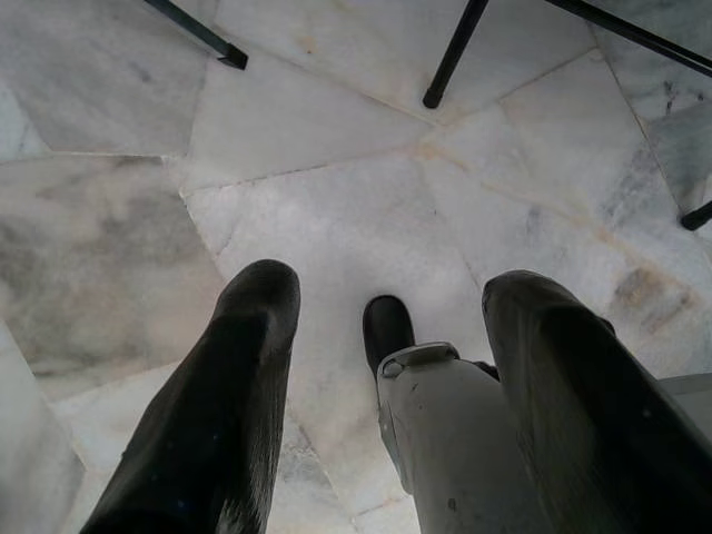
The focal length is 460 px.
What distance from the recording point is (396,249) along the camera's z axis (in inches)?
25.36

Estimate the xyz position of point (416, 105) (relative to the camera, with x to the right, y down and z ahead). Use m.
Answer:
(0.080, -0.230, 0.639)

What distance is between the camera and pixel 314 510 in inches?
25.55

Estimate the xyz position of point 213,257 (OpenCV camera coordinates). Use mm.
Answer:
(-210, -14, 643)

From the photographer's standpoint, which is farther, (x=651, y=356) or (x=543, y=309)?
(x=651, y=356)

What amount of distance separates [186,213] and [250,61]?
0.233m

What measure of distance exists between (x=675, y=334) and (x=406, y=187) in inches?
17.65

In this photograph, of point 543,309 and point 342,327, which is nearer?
point 543,309

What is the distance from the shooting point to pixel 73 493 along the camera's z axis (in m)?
0.649

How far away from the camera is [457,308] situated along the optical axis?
2.124 ft

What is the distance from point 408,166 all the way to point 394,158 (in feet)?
0.076

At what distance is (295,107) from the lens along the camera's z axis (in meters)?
0.638

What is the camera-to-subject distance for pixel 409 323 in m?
0.624

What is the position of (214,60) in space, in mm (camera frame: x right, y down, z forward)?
(-207, -293, 636)

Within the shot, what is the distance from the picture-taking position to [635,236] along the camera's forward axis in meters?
0.651

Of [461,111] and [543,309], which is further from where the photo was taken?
[461,111]

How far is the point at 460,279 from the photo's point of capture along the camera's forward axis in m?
0.647

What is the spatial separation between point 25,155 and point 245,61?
0.342 metres

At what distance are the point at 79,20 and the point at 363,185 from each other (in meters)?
0.465

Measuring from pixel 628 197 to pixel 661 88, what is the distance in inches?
6.46

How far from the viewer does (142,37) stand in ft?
2.084
